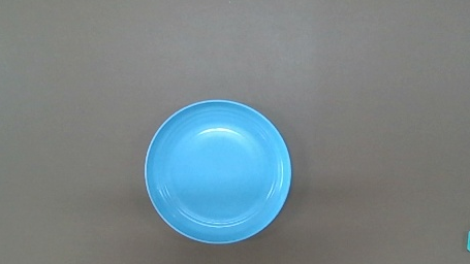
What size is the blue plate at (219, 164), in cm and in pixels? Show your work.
Physical size ≈ 19.6 cm
Edge pixels: (145, 171), (290, 171)
Apparent size = 290 - 145 = 145 px
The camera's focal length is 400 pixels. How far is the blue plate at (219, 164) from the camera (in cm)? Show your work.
Depth = focal length × physical size / apparent size = 400 × 19.6 / 145 = 54.1 cm
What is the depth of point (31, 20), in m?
0.540
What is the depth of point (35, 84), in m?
0.552
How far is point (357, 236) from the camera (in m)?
0.573
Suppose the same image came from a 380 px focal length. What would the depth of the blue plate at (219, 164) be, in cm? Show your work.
Depth = focal length × physical size / apparent size = 380 × 19.6 / 145 = 51.4 cm
